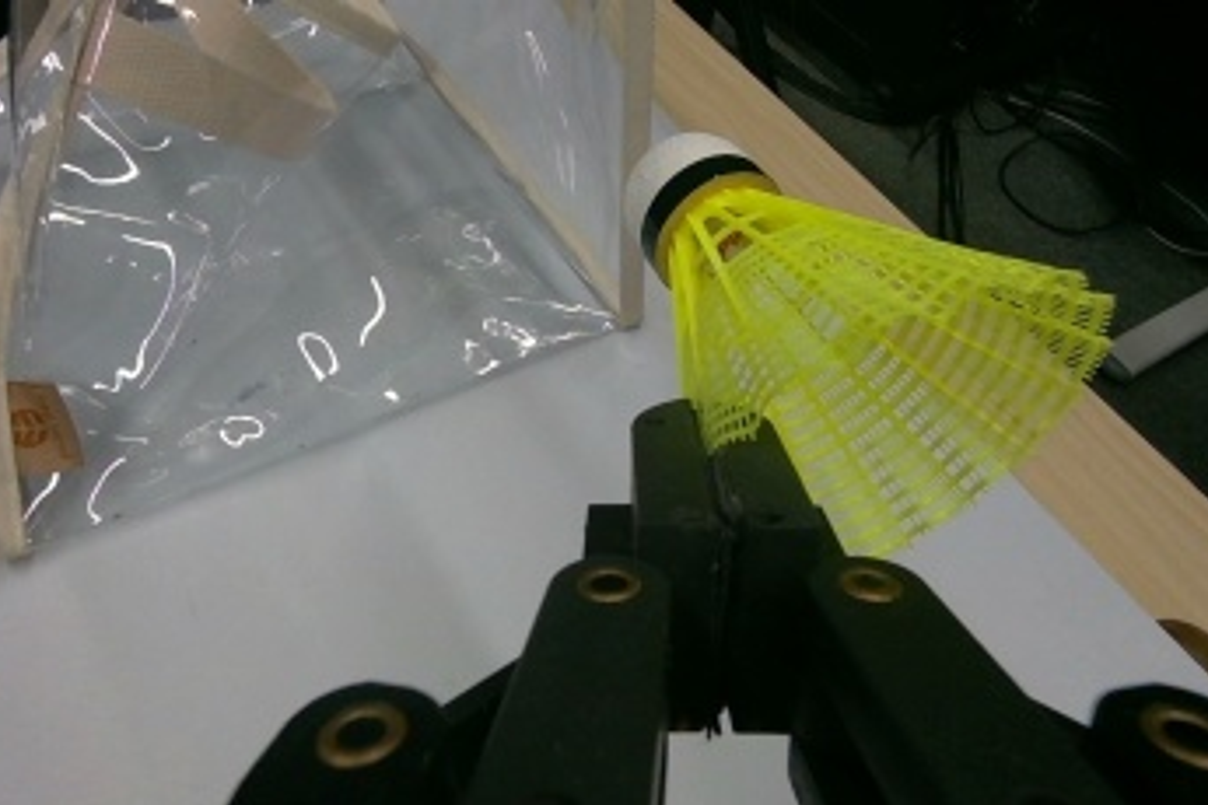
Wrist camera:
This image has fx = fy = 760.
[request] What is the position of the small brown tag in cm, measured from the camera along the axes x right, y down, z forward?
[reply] (-19.6, 0.5, 25.2)
